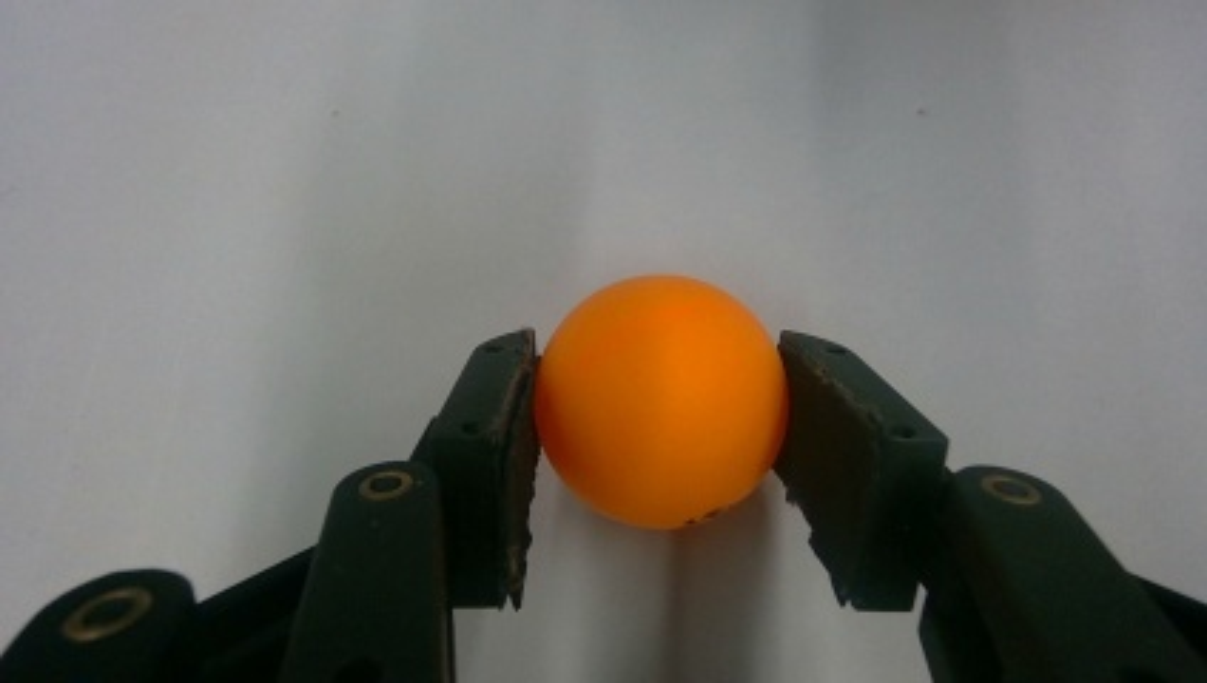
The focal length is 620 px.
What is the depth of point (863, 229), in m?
0.131
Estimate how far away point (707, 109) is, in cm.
14.2
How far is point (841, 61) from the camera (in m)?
0.142
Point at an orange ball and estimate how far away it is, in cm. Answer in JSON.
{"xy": [659, 408], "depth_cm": 7.3}
